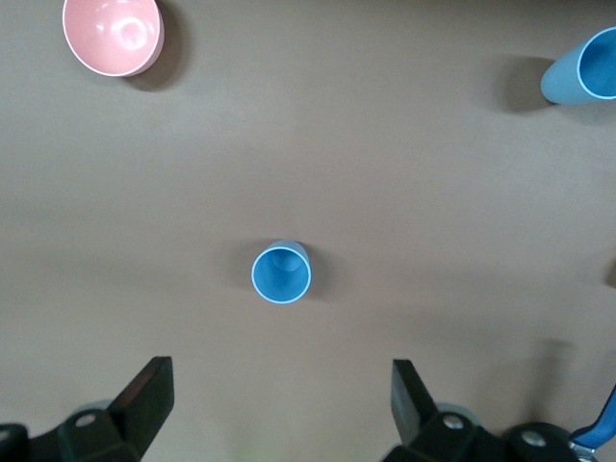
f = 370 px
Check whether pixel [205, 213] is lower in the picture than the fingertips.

No

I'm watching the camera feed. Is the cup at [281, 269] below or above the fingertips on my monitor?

Above

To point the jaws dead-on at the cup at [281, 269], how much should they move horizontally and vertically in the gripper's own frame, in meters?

Left by 0.031 meters, down by 0.050 meters

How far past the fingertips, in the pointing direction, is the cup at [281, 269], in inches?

17.0 inches

